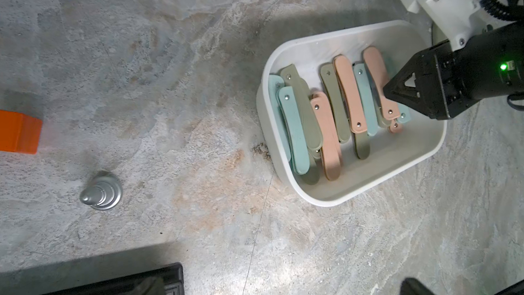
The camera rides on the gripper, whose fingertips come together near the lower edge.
- the orange block alignment move from the gripper's centerline: 8.2 inches to the left / 0.8 inches up
